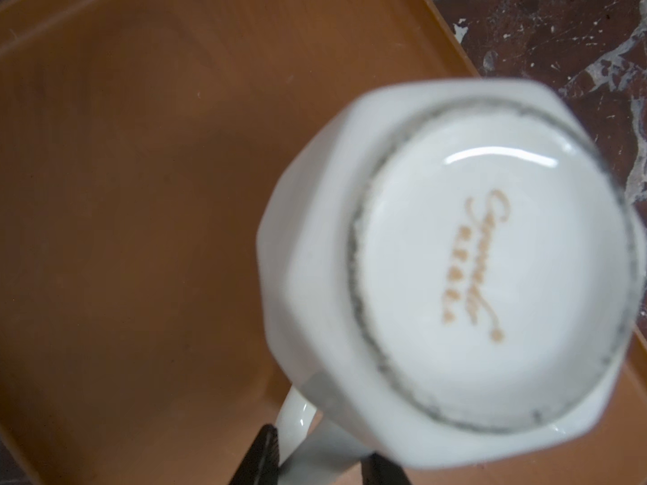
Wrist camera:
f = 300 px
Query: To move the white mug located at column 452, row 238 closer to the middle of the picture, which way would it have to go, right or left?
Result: left
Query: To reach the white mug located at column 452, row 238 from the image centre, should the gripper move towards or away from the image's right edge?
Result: towards
